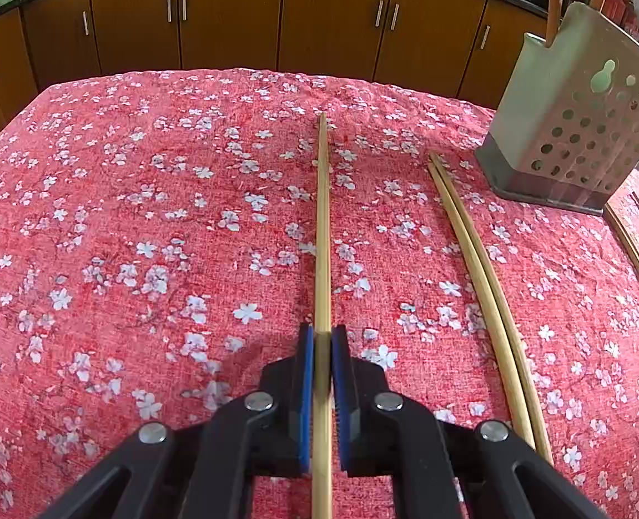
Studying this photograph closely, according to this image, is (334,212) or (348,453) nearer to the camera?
(348,453)

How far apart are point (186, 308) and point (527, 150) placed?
0.21m

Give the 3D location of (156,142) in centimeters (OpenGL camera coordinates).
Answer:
(-10.7, 7.6, -19.6)

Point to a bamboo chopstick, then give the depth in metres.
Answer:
(322, 225), 0.164 metres

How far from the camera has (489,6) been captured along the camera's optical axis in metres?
0.90

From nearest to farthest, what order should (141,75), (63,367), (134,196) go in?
(63,367)
(134,196)
(141,75)

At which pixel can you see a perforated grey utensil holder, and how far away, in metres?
[589, 130], 0.156 metres

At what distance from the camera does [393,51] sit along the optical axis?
109.6 centimetres

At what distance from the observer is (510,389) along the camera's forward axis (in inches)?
4.71

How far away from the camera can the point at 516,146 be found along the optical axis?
0.18 metres

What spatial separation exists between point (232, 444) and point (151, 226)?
0.12 m

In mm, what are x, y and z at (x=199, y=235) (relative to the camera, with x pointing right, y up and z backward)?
(-57, 11, -155)

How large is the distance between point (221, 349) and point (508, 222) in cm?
17.8

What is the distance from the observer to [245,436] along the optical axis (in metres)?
0.07

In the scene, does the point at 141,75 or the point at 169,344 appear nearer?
the point at 169,344

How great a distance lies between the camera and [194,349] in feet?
0.40

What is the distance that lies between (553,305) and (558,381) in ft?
0.15

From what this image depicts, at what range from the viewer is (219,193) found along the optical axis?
17.4cm

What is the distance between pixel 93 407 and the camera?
0.323 ft

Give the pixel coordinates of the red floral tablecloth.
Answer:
[100, 252]
